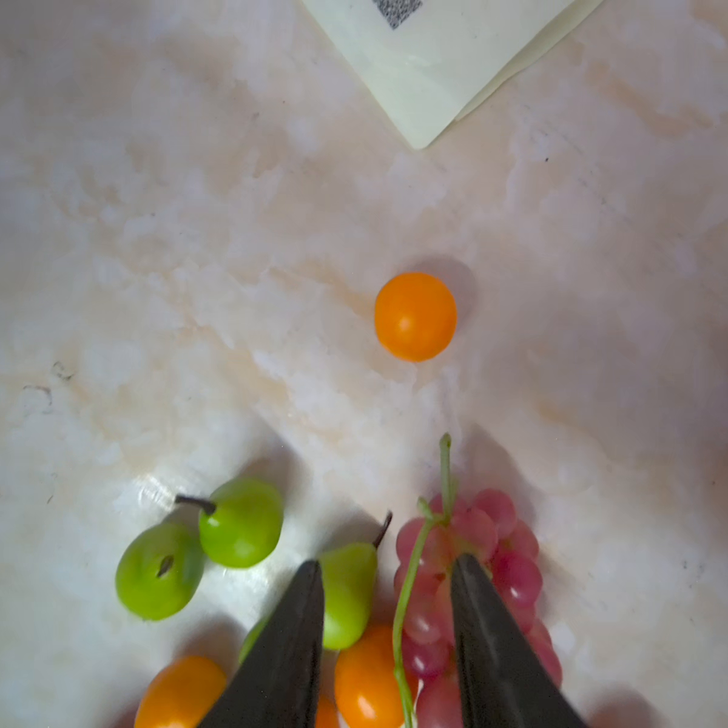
Query: Rotate this picture by 180°. Which side is the white pouch near (x=432, y=54) on relative to the green pear near (x=242, y=511), left or right?
Result: Left.
Query: If I poke the left side of the white pouch near (x=432, y=54), as seen in the image, does it move closer to the green pear near (x=242, y=511)?
Result: No.
